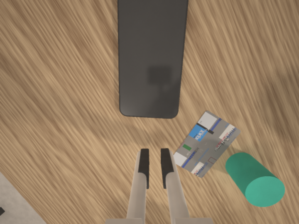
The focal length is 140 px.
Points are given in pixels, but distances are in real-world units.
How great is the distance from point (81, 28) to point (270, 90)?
23.5 centimetres

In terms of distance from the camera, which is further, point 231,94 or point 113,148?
point 113,148

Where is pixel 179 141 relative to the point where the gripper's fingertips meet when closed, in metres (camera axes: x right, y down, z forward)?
(0.034, -0.013, 0.020)

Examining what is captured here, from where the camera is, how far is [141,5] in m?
0.146

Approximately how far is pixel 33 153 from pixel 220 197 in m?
0.288

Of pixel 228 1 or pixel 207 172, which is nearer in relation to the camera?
pixel 228 1

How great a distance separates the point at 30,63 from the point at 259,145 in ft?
1.030

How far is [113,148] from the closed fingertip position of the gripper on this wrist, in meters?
0.065

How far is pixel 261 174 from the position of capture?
0.145m

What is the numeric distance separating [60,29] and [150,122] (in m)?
0.156

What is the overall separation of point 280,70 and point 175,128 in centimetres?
13.7

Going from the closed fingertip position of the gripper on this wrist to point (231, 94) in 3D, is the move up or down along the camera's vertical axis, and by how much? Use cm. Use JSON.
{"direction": "up", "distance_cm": 7.5}

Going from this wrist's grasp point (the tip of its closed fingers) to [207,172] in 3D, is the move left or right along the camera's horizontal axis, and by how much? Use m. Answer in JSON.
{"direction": "right", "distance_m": 0.076}

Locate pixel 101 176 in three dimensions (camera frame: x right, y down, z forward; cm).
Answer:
(-7.3, 9.7, 21.2)

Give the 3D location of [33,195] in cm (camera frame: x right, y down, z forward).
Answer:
(-19.1, 13.8, 23.0)

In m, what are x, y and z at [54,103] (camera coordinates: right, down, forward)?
(-0.127, -0.012, 0.188)

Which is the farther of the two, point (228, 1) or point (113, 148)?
point (113, 148)

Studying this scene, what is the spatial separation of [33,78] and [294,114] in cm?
33.3

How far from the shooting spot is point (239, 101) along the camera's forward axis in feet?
0.561

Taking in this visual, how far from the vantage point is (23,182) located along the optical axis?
0.737 feet

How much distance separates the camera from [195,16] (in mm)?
152

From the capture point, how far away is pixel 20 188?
228 millimetres

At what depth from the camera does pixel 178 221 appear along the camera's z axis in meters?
0.084

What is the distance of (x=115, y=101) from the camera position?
0.596ft

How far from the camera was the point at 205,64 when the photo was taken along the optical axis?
16.3cm
